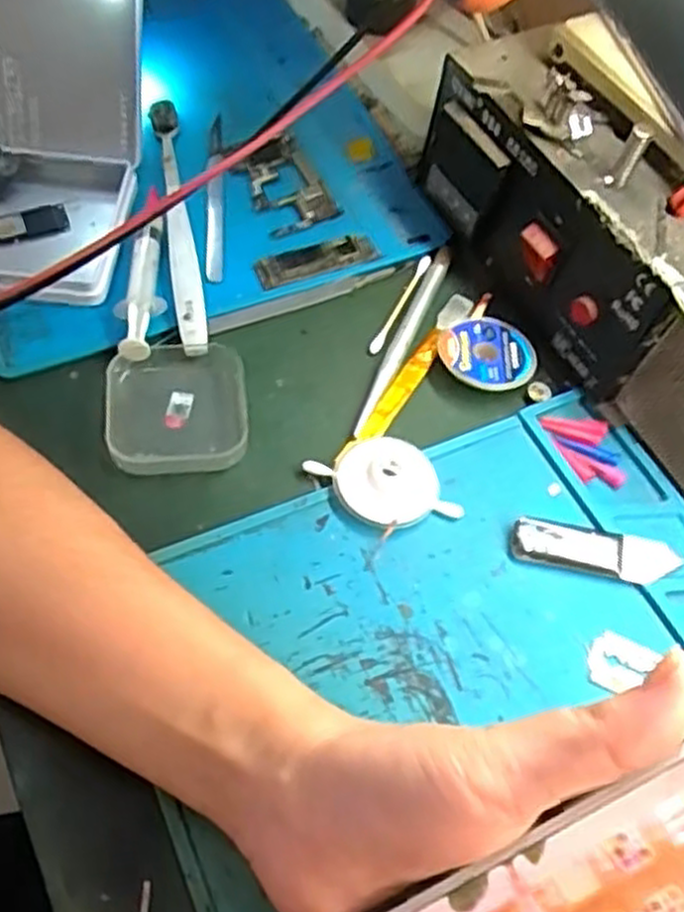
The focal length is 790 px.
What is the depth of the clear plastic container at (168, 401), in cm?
36.0
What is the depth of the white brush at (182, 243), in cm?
41.5
